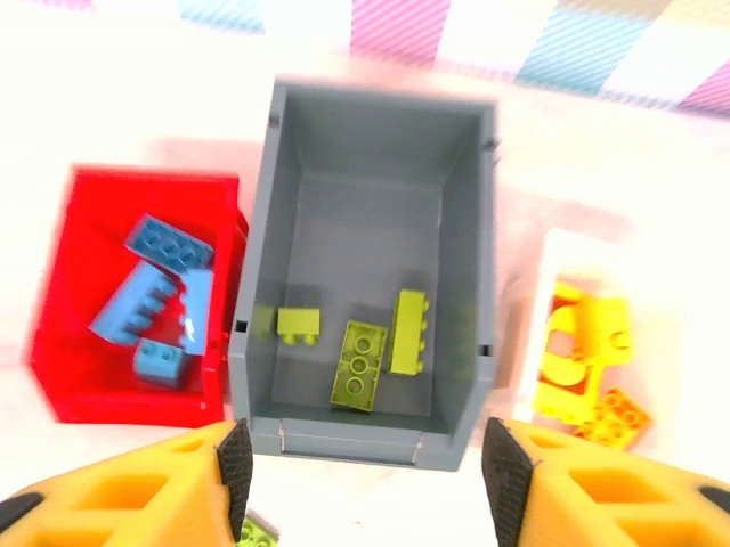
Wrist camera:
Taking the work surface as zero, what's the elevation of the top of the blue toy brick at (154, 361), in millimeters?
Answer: 33 millimeters
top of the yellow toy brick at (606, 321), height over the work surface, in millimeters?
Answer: 65 millimeters
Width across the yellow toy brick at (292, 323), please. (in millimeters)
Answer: 22 millimeters
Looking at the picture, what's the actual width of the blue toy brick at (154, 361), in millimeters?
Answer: 38 millimeters
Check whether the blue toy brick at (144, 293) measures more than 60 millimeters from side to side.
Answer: No
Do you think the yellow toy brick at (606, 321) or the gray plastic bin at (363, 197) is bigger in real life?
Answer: The gray plastic bin
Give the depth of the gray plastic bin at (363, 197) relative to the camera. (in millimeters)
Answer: 405 millimeters
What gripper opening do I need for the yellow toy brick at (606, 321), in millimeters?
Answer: 29 millimeters
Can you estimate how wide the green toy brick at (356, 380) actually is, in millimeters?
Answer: 32 millimeters
